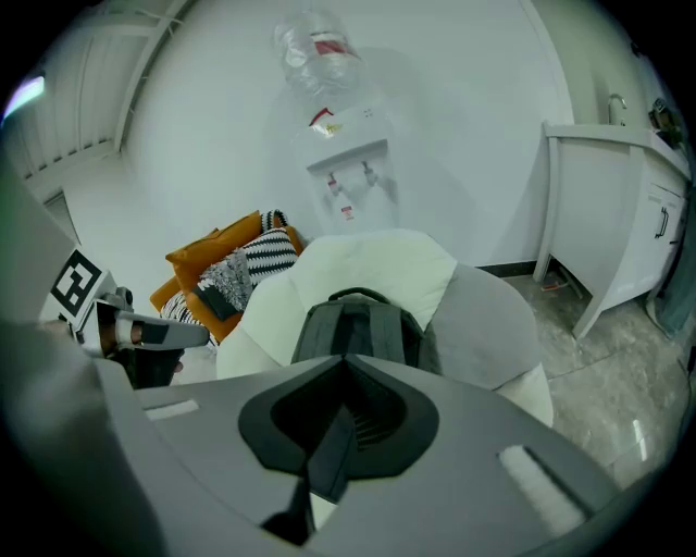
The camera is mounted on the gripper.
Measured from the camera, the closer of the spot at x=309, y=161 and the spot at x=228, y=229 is the spot at x=309, y=161.
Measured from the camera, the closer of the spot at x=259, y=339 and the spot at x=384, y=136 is the spot at x=384, y=136.
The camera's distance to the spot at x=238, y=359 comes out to 43.2 centimeters.
